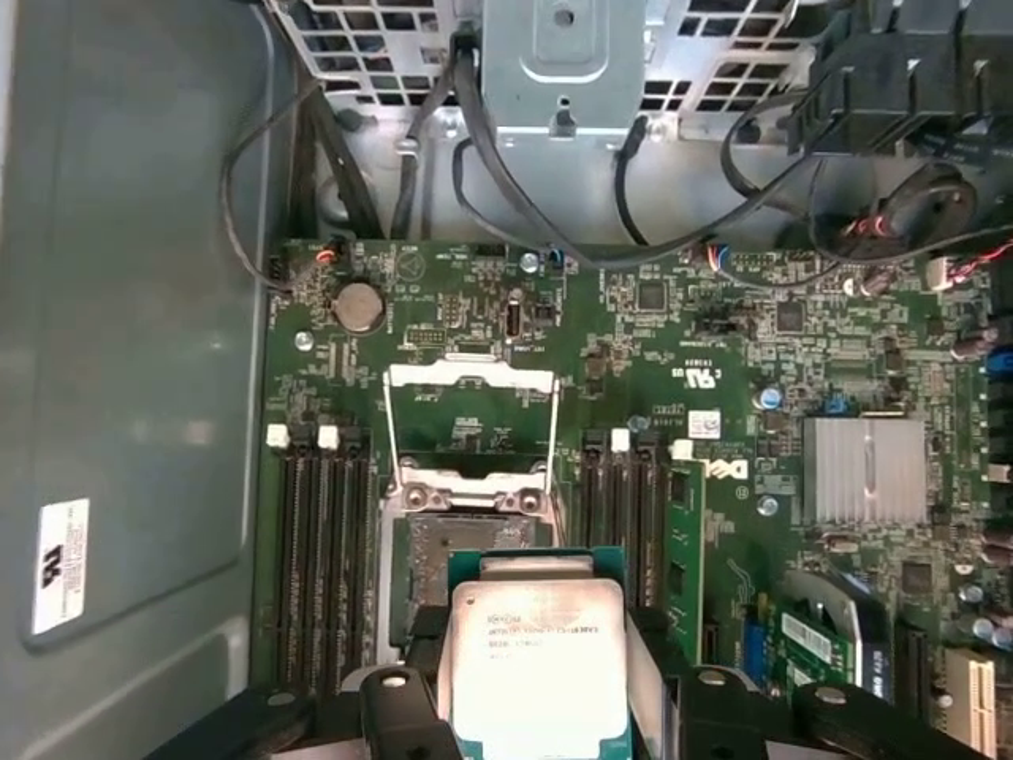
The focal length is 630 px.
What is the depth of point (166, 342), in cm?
19.8
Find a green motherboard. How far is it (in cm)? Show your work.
Location: (705, 423)
Edges: (262, 464), (985, 473)
Span in pixels = sqrt((985 - 262)^2 + (473 - 464)^2) = 723 px
Real span: about 29.9 cm
Distance from the camera = focal length * real span / span in pixels = 630 * 29.9 / 723 = 26.1 cm
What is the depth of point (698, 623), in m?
0.222
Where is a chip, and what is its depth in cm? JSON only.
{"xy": [652, 300], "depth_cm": 26.4}
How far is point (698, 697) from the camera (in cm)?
10.3
